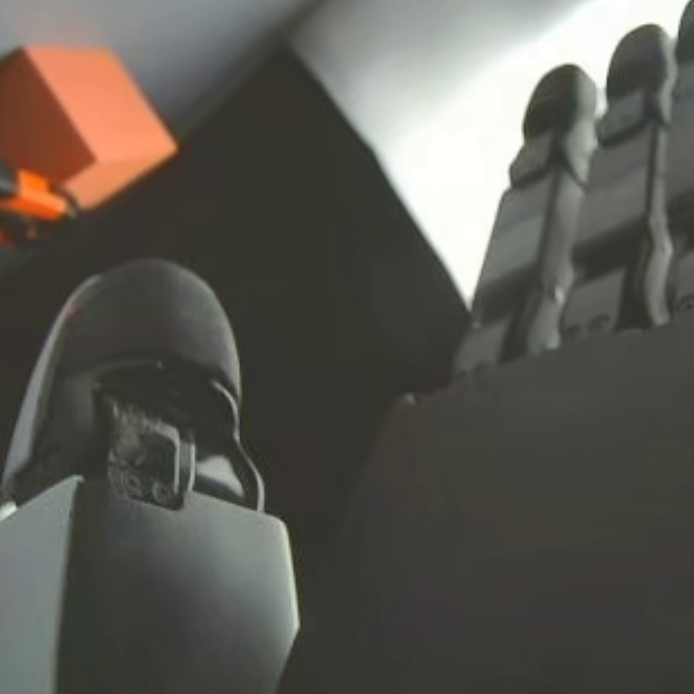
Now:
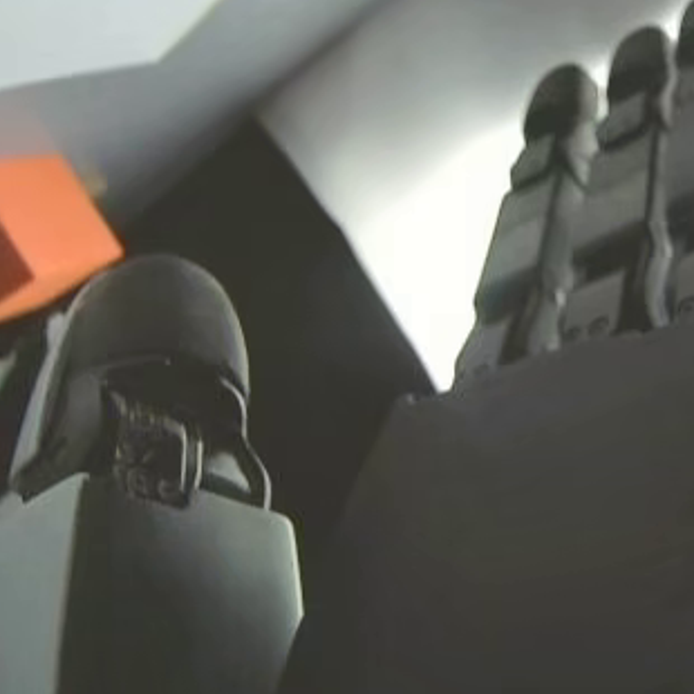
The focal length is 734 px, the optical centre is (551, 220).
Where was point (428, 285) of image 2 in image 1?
[464, 209]
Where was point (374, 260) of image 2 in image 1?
[405, 182]
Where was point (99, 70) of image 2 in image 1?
out of view
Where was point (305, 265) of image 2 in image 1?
[339, 189]
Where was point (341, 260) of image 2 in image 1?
[373, 184]
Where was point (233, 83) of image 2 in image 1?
[266, 2]
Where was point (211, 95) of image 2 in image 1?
[245, 13]
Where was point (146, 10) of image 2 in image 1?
out of view
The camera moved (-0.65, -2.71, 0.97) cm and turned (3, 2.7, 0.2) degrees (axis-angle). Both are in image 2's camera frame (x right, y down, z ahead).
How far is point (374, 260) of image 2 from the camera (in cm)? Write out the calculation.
Match in image 1: (405, 182)
Lens distortion: small
With the camera's turn undone = (405, 182) rotated by (-3, -2.7, -0.2) degrees = (369, 221)
Shift in y = 221 − 260 = -39 px
Pixels from centre = 221 − 220 = 1 px
Depth = (focal length × move down − pixels from centre × move ahead) / shift = (734 × (-2.71) − 1 × 0.97) / (-39) = (-1989.14 − 0.97) / (-39) = -1990.11 / (-39) = 51.0 cm
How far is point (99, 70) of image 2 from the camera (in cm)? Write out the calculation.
Match in image 1: out of view, so can't triangulate
Estimated depth ≈ 29.9 cm
